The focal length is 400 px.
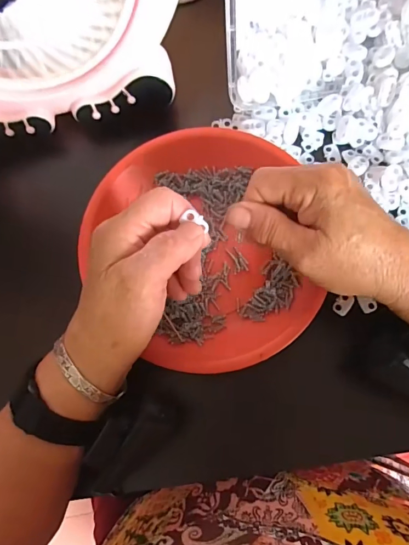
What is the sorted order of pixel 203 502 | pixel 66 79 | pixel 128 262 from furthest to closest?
pixel 66 79, pixel 203 502, pixel 128 262

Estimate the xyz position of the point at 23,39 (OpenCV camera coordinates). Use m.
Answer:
(-0.126, -0.162, 0.295)

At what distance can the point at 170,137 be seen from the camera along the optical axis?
0.340m

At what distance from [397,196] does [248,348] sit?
18.1 cm

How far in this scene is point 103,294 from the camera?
0.727ft

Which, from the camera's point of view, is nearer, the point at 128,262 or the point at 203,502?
the point at 128,262

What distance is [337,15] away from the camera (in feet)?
1.158

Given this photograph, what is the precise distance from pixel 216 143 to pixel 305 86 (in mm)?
96

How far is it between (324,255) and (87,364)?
6.06 inches

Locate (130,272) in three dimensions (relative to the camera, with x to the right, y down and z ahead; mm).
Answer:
(-40, 0, 218)

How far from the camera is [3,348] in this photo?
1.243 ft

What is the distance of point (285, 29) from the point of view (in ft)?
1.155

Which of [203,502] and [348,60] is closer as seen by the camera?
[203,502]

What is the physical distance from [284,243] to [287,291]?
0.076 m

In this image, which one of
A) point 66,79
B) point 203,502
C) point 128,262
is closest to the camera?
point 128,262

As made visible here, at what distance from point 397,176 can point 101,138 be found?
0.853 ft

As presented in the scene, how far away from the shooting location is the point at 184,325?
31.1 centimetres

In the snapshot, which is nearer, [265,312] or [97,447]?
[97,447]

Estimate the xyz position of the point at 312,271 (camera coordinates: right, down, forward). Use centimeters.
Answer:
(6.6, 0.0, 24.3)

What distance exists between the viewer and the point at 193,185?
34.8 cm

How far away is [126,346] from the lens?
0.747 feet

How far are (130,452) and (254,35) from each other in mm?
342

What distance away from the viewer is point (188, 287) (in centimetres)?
28.4
